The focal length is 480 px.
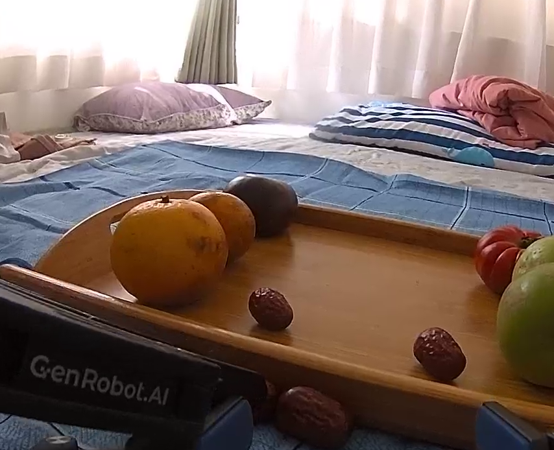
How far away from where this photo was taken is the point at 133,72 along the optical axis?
162.2 cm

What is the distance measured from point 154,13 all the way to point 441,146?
1.208m

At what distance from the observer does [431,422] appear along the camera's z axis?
6.54 inches

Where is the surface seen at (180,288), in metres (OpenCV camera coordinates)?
(-0.052, 0.033, 0.252)

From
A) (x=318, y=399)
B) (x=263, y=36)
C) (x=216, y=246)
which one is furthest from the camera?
(x=263, y=36)

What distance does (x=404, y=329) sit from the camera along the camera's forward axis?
25.3cm

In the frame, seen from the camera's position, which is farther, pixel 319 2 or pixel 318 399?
pixel 319 2

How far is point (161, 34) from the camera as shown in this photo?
1744 millimetres

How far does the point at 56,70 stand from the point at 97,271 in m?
1.262

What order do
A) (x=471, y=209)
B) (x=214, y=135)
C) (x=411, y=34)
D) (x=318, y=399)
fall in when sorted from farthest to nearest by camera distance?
(x=411, y=34) > (x=214, y=135) > (x=471, y=209) > (x=318, y=399)

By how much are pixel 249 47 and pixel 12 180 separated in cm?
141.1

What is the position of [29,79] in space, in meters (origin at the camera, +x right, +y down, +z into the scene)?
(-0.731, -0.436, 1.236)

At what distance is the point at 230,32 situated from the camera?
71.41 inches

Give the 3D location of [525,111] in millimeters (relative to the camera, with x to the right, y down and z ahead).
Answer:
(593, -296, 1055)

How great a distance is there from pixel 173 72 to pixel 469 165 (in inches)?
47.67

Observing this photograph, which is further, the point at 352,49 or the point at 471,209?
the point at 352,49

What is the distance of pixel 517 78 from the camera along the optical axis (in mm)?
1505

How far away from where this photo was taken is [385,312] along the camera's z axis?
274 millimetres

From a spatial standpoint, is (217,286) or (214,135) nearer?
(217,286)

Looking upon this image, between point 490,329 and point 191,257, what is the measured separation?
0.563ft

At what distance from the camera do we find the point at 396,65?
168.5 centimetres

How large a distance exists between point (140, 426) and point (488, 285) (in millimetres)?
277

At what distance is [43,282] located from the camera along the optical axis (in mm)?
250
